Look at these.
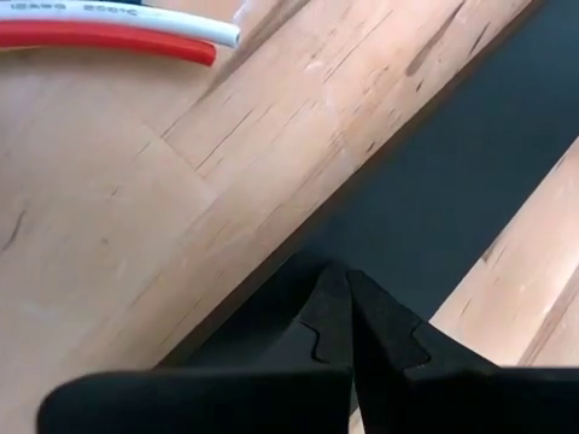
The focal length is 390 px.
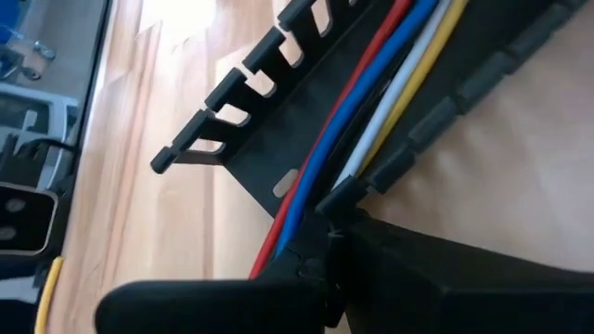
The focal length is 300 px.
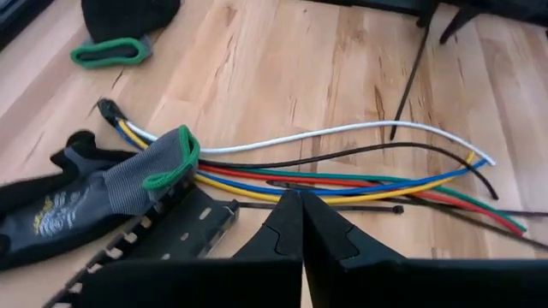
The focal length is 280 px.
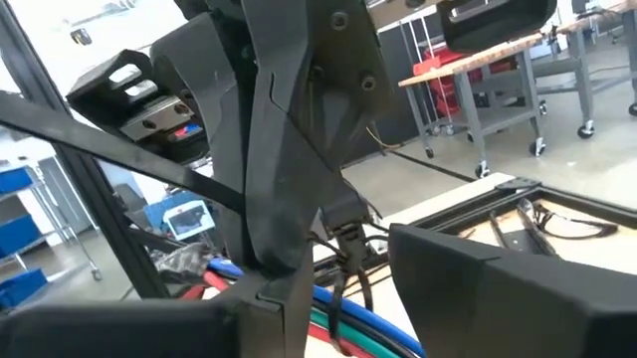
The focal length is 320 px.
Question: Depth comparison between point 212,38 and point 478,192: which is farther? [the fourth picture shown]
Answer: Point 478,192

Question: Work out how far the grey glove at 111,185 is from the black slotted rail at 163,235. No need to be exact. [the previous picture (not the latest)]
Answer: 57 mm

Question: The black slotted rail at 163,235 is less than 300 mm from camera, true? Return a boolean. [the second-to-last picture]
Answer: True

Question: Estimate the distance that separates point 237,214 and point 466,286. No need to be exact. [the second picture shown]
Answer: 78 mm

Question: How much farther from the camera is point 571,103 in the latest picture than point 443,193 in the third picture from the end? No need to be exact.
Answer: 3579 mm

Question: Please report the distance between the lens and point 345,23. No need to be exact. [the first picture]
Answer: 111 mm

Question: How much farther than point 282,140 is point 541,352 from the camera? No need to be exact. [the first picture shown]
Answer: 46 mm

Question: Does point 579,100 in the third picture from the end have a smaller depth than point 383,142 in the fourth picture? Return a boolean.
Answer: True

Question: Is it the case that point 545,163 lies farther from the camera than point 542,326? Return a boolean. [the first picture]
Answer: False

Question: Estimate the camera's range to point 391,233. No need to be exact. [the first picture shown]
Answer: 113 mm

